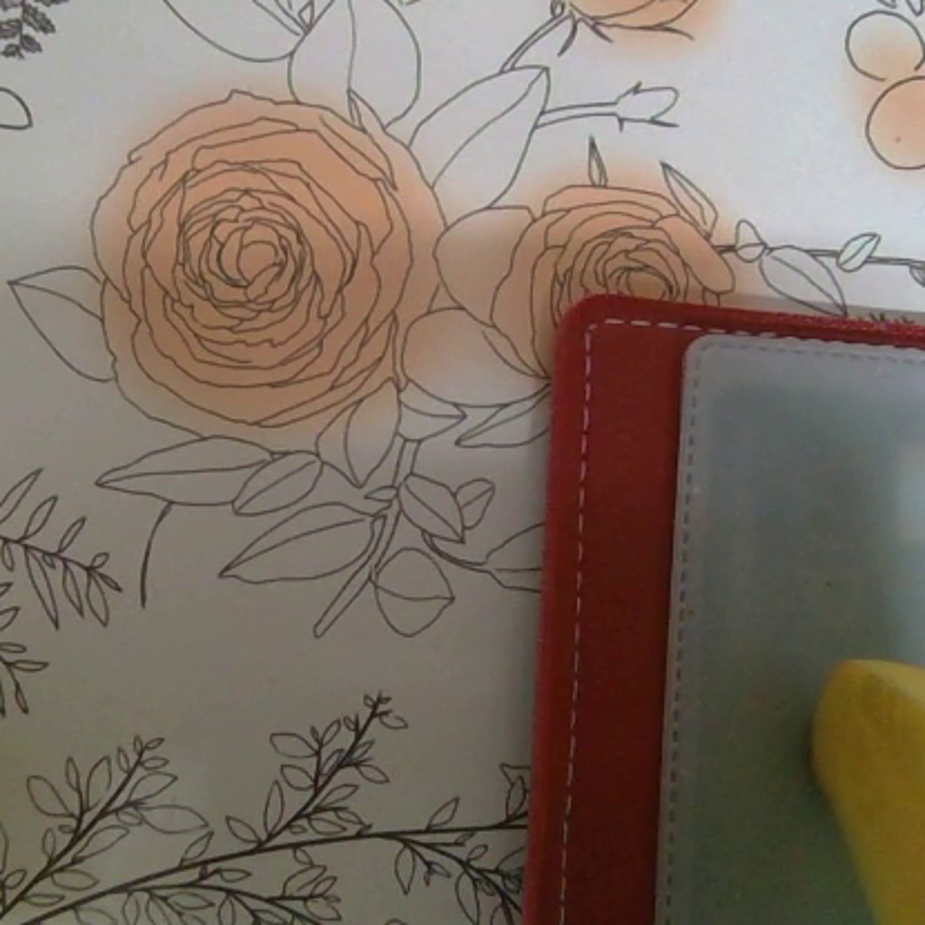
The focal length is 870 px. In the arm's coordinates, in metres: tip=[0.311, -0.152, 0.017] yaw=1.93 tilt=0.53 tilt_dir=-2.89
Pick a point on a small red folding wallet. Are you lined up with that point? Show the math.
Small red folding wallet: at (594, 832)
Spot straight below the gripper: (380, 699)
Error right in the image ~ 0.022 m
Error up in the image ~ -0.015 m
Image right, in the arm's axes = (cos(yaw), sin(yaw)) = (cos(1.93), sin(1.93)) = (-0.352, 0.936)
Image up, in the arm's axes = (-sin(yaw), cos(yaw)) = (-0.936, -0.352)
Move = error right * image right + error up * image up = 0.022 * (-0.352, 0.936) + (-0.015) * (-0.936, -0.352) = (0.006, 0.026) m
Target = tip + move = (0.311, -0.152) + (0.006, 0.026) = (0.317, -0.126) m
Length of the move = sqrt(0.006**2 + 0.026**2) = 0.027 m
Lined up (within 0.02 m)? 0.027 >= 0.02, so no
